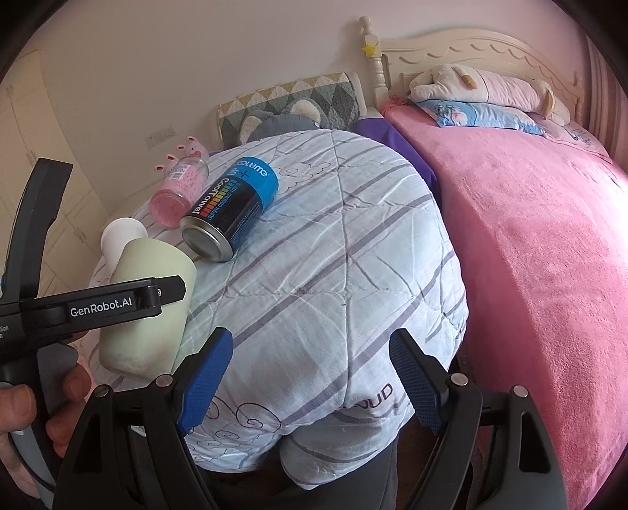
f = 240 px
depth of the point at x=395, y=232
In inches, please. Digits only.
7.9
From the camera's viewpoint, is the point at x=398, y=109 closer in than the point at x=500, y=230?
nope
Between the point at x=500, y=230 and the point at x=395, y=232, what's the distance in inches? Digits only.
13.5
